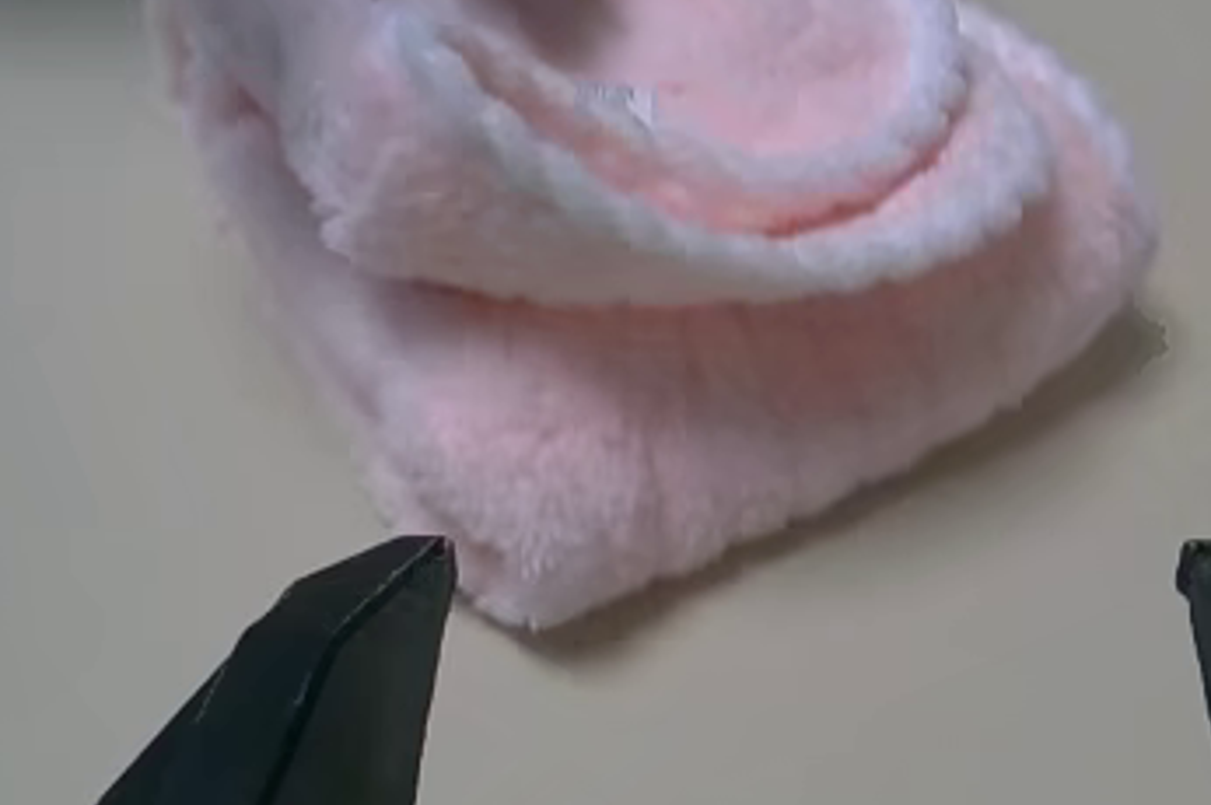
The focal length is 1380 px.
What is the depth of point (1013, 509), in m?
0.215
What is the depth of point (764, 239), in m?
0.200
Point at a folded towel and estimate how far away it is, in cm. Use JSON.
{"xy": [652, 260], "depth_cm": 18.7}
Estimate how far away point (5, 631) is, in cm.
20.0
